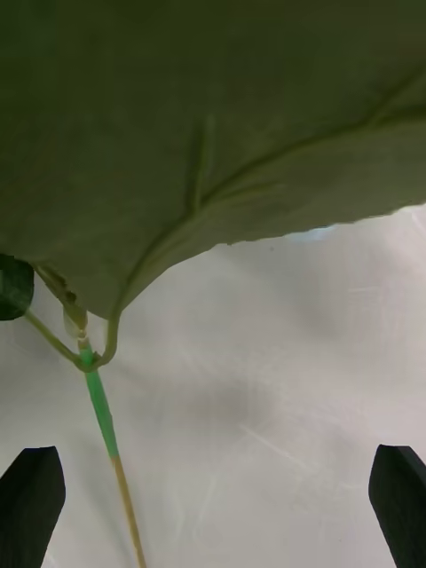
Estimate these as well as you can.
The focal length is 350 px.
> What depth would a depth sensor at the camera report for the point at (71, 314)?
About 12.2 cm.
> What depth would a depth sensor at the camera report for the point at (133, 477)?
About 13.8 cm.
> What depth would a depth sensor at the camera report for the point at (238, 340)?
About 12.7 cm.
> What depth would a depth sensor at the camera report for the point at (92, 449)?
About 13.4 cm.
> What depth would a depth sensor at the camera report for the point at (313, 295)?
About 12.4 cm.
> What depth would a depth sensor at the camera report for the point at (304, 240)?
About 11.9 cm.
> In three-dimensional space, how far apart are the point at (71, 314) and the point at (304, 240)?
About 8.5 cm.
